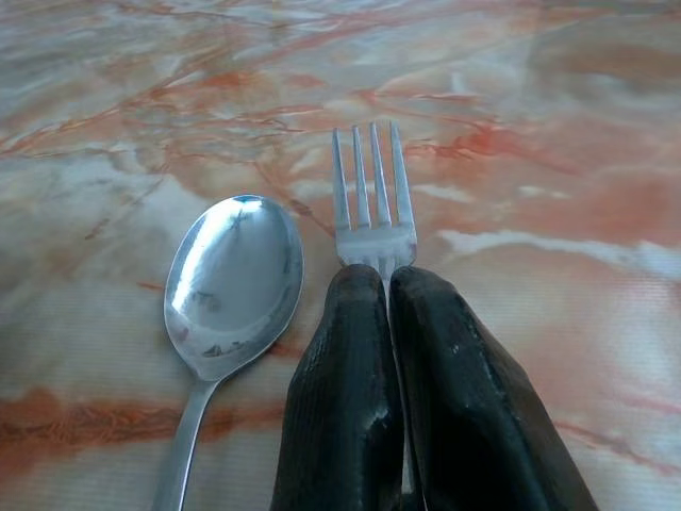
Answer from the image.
Query: Which of these two is further from the camera: the point at (246, 213), the point at (70, 214)?
Result: the point at (70, 214)
